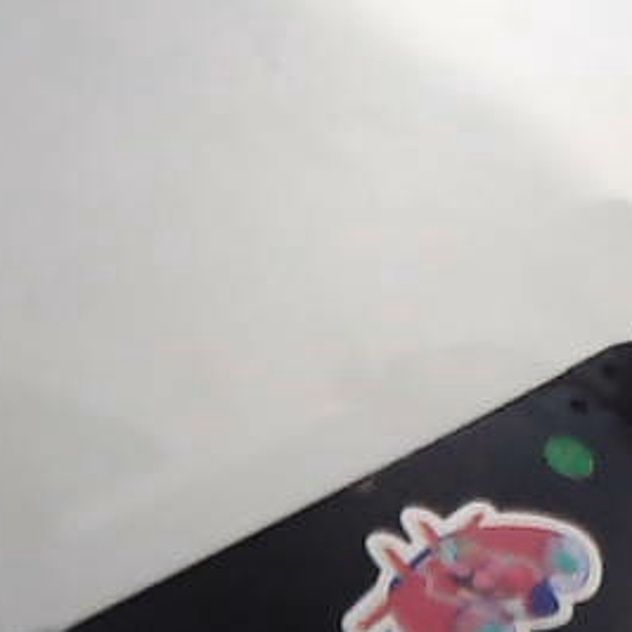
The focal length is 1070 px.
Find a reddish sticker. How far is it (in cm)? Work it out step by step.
Location: (479, 578)
Opposite edges: (375, 561), (567, 619)
Size in pixels = √((567 − 375)² + (619 − 561)²) = 201 px
Real size ≈ 3.5 cm
Depth = focal length × real size / size in pixels = 1070 × 3.5 / 201 = 18.6 cm
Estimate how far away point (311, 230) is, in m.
0.26
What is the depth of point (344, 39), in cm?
31.2
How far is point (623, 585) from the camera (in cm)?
19.3
